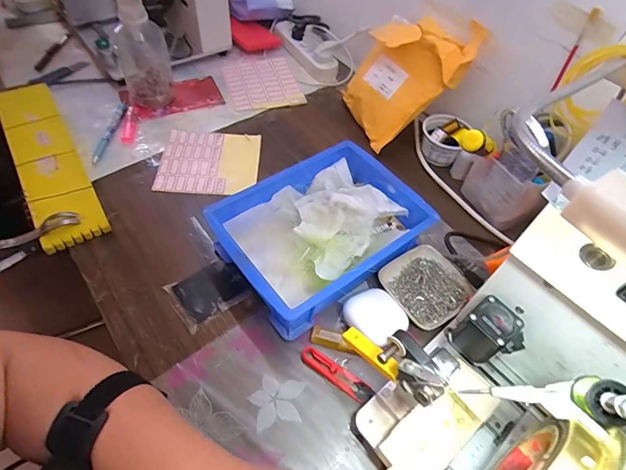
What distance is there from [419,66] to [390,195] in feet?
0.76

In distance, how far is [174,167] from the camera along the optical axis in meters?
0.64

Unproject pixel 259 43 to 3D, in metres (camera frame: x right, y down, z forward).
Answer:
(-0.118, -0.421, 0.861)

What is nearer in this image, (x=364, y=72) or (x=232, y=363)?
(x=232, y=363)

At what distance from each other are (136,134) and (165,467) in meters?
0.58

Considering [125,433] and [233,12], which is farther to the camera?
[233,12]

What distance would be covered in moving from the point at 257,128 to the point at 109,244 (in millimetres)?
317

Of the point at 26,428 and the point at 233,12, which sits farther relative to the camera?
the point at 233,12

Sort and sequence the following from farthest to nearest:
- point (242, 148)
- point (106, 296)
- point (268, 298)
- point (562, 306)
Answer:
point (242, 148), point (106, 296), point (268, 298), point (562, 306)

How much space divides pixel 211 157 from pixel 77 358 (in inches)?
15.97

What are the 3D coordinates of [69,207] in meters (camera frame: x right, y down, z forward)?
(-0.337, -0.038, 0.542)

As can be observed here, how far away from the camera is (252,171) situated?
2.093 feet

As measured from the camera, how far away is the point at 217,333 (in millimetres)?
463

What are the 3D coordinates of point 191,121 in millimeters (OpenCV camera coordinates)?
(-219, -204, 706)

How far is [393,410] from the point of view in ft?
1.29

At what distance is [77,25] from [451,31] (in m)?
0.83

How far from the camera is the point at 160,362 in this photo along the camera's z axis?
43.3cm

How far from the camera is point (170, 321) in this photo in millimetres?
467

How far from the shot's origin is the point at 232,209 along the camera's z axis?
50.7 cm

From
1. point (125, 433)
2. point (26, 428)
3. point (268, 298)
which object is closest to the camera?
point (125, 433)

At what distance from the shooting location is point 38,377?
1.014ft

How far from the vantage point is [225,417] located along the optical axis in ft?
1.33

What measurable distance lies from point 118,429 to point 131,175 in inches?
16.73
